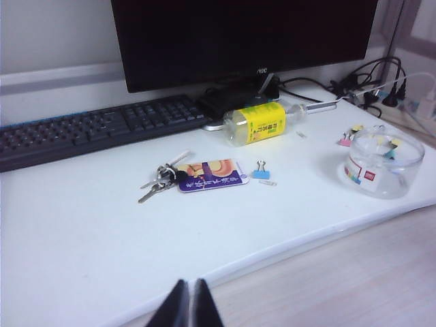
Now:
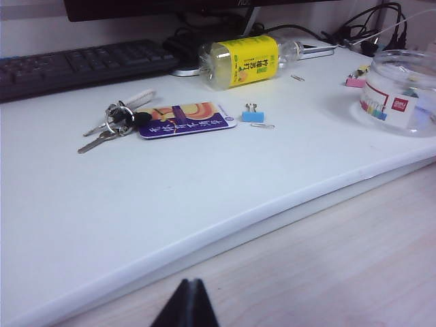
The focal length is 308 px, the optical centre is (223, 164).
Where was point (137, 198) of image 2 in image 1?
[179, 241]
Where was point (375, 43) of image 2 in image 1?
[376, 95]
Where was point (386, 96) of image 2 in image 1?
[360, 168]
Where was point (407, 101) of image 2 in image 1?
[374, 174]
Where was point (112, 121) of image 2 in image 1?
[160, 177]
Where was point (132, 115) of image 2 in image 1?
[174, 174]
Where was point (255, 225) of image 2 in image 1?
[255, 263]
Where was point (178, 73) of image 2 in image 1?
[207, 128]
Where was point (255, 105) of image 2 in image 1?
[264, 162]
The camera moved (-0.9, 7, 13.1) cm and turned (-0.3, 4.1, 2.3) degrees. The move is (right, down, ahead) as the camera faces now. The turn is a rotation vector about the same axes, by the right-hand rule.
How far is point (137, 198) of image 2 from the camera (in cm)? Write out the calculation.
Match in image 1: (179, 241)
Lens distortion: small
Without the rotation = (179, 241) rotated by (0.3, -4.1, -2.3) degrees = (159, 242)
Shift in y = 242 - 198 = 44 px
Pixels from centre = 242 - 164 = 78 px
Depth = (focal length × move down - pixels from centre × move ahead) / shift = (308 × 7 - 78 × 13.1) / 44 = (2156 - 1021.8) / 44 = 1134.2 / 44 = 25.8 cm
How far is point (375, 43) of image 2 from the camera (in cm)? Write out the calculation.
Match in image 1: (376, 95)
Lens distortion: small
Without the rotation = (376, 95) rotated by (0.3, -4.1, -2.3) degrees = (347, 90)
Shift in y = 90 - 43 = 47 px
Pixels from centre = 90 - 164 = -74 px
Depth = (focal length × move down - pixels from centre × move ahead) / shift = (308 × 7 - (-74) × 13.1) / 47 = (2156 - (-969.4)) / 47 = 3125.4 / 47 = 66.5 cm
